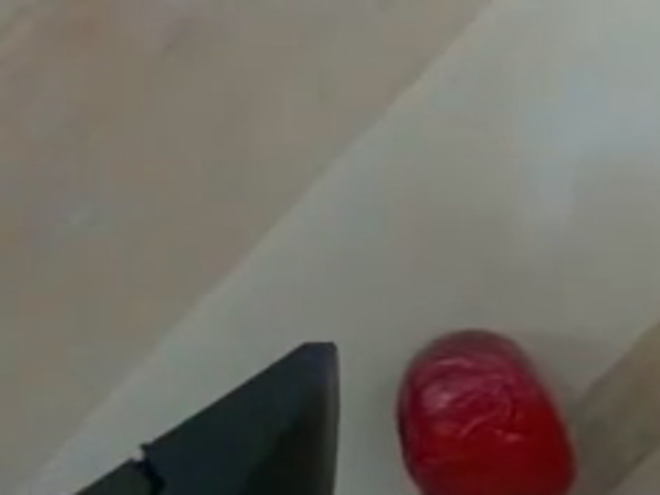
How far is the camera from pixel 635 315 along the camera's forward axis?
11.6cm

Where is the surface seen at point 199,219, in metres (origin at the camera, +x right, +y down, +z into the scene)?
(-0.016, -0.004, 0.119)

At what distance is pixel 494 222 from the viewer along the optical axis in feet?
0.38

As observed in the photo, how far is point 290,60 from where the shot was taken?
11.5cm

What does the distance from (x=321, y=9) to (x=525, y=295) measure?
0.04 metres

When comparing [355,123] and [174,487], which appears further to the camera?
[355,123]

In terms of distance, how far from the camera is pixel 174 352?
0.12 metres

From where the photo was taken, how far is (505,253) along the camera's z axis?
0.12 meters

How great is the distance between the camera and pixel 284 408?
0.09 metres

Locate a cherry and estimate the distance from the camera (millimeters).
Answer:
(482,425), 104 millimeters

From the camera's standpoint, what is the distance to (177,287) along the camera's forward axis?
121 mm

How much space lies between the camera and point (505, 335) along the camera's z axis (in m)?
0.12

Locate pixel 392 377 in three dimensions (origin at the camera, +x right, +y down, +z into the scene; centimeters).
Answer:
(0.8, 1.7, 12.0)

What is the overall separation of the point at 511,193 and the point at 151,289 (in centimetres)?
4.8

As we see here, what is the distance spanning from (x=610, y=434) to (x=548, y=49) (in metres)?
0.05

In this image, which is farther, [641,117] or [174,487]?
[641,117]

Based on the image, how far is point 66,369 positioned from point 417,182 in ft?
0.17
